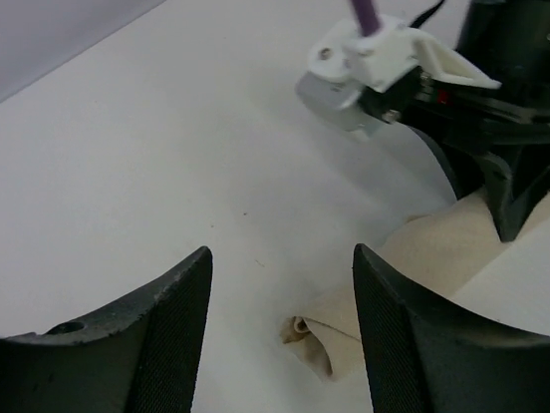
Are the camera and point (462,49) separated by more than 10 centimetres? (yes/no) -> yes
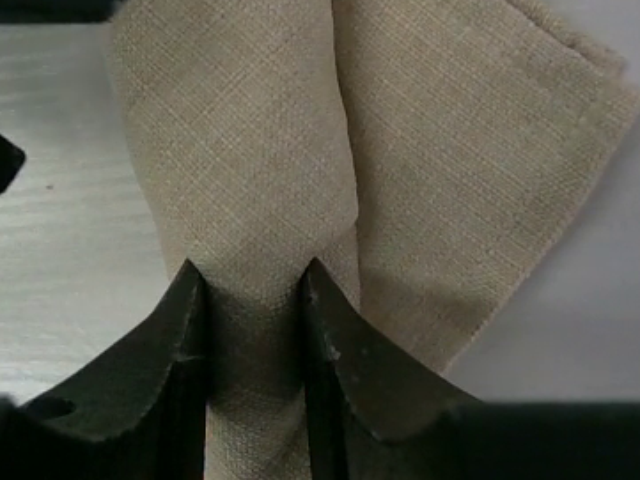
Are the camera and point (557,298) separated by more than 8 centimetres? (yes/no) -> yes
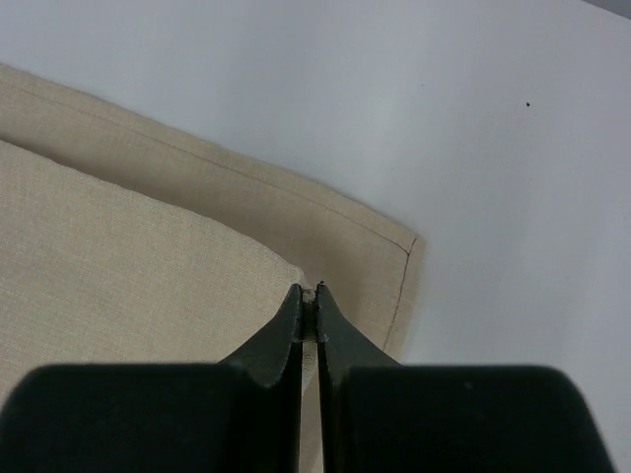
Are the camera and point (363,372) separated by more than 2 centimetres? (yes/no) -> yes
